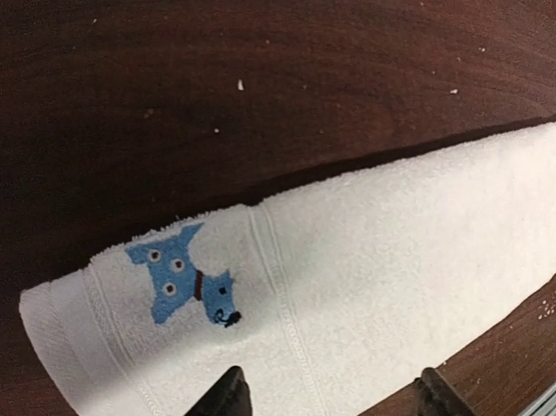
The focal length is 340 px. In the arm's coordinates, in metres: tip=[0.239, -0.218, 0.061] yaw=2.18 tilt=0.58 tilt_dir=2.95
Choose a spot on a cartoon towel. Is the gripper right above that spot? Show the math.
Cartoon towel: at (334, 288)
Spot straight below the gripper: (283, 332)
Gap right in the picture ≈ 0.024 m
Gap up in the picture ≈ 0.017 m
Picture right, in the arm's axes = (cos(yaw), sin(yaw)) = (cos(2.18), sin(2.18)) = (-0.572, 0.820)
Picture up, in the arm's axes = (-sin(yaw), cos(yaw)) = (-0.820, -0.572)
Move = gap right × picture right + gap up × picture up = 0.024 × (-0.572, 0.820) + 0.017 × (-0.820, -0.572) = (-0.028, 0.010) m
New position = tip + move = (0.239, -0.218) + (-0.028, 0.010) = (0.211, -0.208) m
Length of the move = √((-0.028)² + 0.010²) = 0.030 m
Lined up (within 0.02 m)? 0.030 ≥ 0.02, so no
